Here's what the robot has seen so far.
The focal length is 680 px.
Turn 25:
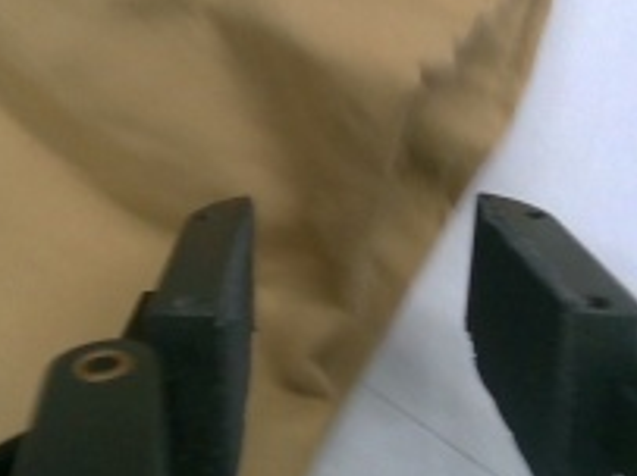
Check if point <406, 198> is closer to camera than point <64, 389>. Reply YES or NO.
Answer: NO
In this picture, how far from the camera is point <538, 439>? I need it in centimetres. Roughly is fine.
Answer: 8 cm
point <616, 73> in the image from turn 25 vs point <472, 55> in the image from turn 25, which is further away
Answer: point <616, 73> in the image from turn 25
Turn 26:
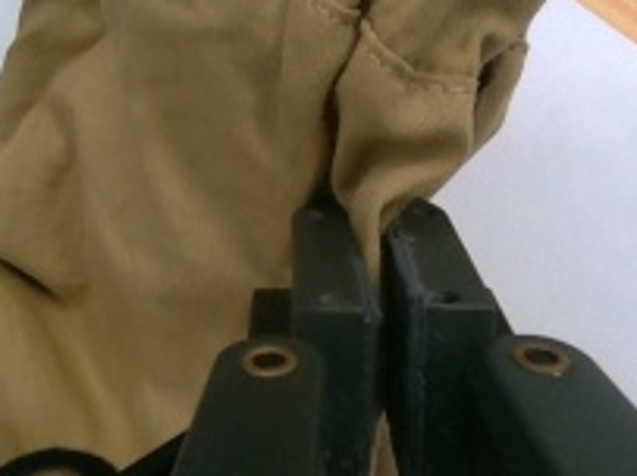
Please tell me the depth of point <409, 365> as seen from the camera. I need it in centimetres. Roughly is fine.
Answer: 8 cm
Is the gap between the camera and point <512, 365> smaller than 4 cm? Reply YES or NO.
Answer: NO
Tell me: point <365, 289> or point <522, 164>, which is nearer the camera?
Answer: point <365, 289>
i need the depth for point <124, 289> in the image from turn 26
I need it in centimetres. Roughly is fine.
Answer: 15 cm
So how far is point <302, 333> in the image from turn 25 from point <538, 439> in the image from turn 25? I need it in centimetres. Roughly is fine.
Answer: 6 cm
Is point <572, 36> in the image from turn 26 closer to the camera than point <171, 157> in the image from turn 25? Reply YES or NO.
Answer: NO
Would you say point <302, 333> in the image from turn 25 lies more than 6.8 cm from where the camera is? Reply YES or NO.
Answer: YES
